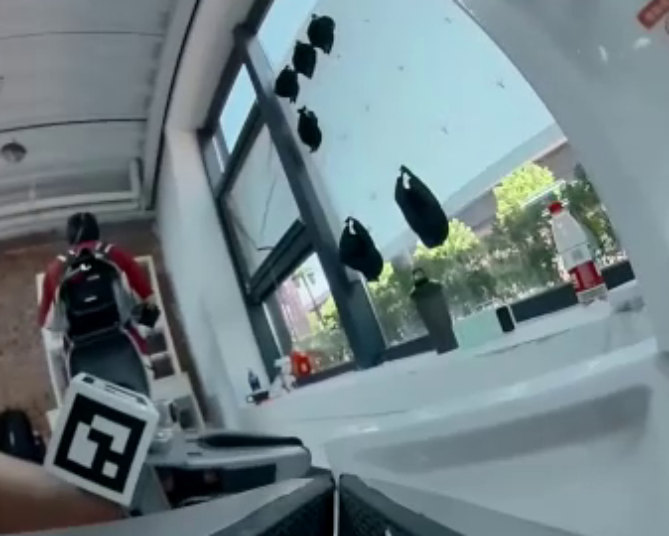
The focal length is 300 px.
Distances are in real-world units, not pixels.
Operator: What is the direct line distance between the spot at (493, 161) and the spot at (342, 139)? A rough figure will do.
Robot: Measured in 3D, the distance from the spot at (493, 161) to the spot at (342, 139) is 2 feet.
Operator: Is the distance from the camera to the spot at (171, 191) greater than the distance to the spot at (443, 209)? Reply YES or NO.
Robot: YES.
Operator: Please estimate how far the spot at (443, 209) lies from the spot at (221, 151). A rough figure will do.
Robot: The straight-line distance between the spot at (443, 209) and the spot at (221, 151) is 6 feet.
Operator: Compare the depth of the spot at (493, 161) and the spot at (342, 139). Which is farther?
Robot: Comparing the spot at (342, 139) and the spot at (493, 161), the more distant object is the spot at (342, 139).
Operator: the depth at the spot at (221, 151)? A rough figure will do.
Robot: The range from the camera to the spot at (221, 151) is 8 feet.
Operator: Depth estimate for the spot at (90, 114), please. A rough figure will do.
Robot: Relative to the camera, the spot at (90, 114) sits at a depth of 7 feet.
